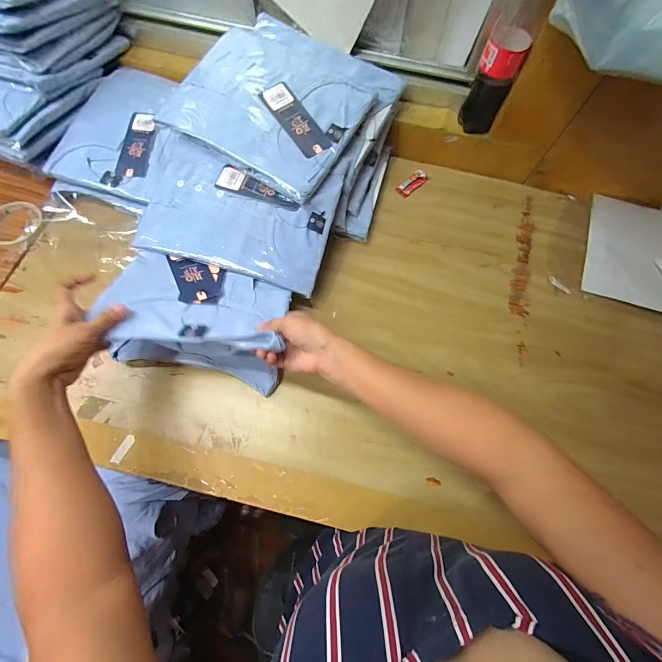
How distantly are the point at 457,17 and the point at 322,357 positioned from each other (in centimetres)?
54.2

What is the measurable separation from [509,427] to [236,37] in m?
0.638

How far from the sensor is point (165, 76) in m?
0.575

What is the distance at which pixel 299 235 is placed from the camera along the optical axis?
0.452 m

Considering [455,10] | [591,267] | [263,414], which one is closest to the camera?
[263,414]

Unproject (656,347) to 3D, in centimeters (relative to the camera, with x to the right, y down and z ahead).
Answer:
(48.2, 2.4, 48.3)

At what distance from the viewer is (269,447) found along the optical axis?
0.414 metres

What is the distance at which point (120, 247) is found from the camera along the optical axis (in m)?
0.475

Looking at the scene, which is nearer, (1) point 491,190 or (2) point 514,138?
(2) point 514,138

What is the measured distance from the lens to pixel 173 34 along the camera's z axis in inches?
22.28

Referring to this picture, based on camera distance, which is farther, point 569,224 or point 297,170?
point 569,224

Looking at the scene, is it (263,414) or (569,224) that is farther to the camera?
(569,224)

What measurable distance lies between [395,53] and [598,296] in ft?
1.651

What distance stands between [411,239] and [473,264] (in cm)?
10.8

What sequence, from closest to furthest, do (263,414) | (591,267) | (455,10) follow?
(263,414)
(455,10)
(591,267)

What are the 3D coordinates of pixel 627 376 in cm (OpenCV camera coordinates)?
(43.4, 6.6, 47.7)

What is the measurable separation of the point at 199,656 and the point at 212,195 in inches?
51.86

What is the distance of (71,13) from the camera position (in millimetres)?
482

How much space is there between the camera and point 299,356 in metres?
0.361

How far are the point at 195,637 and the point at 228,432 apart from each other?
103.1 centimetres

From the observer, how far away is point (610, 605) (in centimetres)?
18.5

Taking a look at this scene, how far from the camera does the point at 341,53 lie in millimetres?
515

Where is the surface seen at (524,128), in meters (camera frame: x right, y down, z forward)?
(0.300, -0.313, 0.505)
